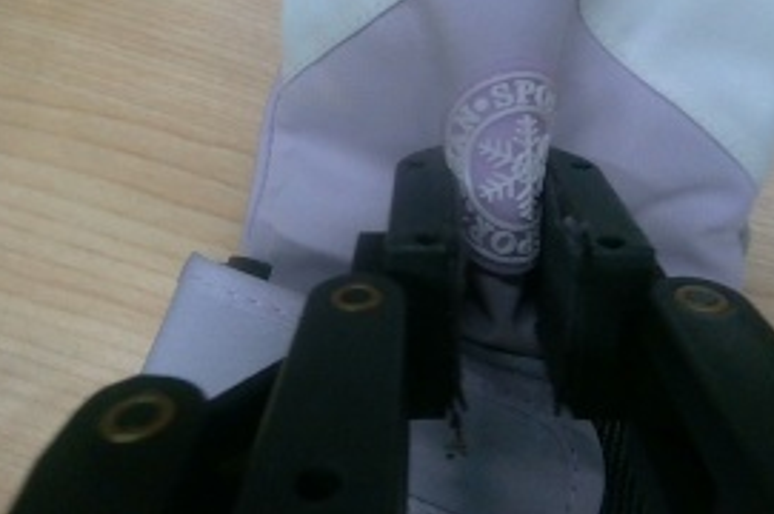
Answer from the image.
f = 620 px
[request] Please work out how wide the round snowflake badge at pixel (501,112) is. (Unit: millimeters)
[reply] 14 mm
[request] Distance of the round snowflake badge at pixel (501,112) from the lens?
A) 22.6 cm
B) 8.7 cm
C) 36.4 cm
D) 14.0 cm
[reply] B
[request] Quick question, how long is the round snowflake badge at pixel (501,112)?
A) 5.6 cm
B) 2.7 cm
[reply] B
